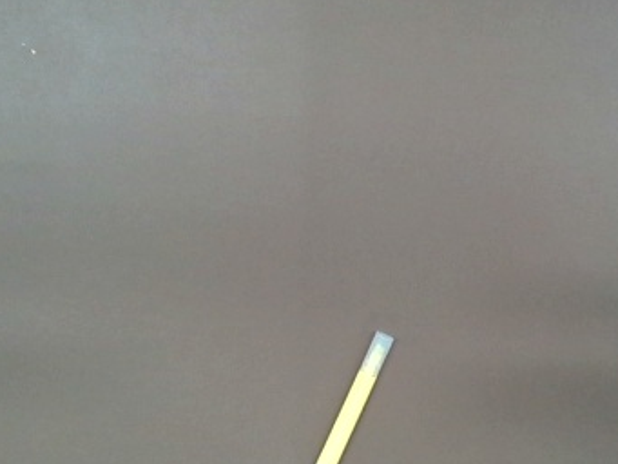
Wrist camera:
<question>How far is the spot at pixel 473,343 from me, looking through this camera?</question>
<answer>~56.0 centimetres</answer>
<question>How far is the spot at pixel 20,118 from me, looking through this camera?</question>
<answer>~57.4 centimetres</answer>
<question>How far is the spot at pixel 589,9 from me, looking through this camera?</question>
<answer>~51.6 centimetres</answer>
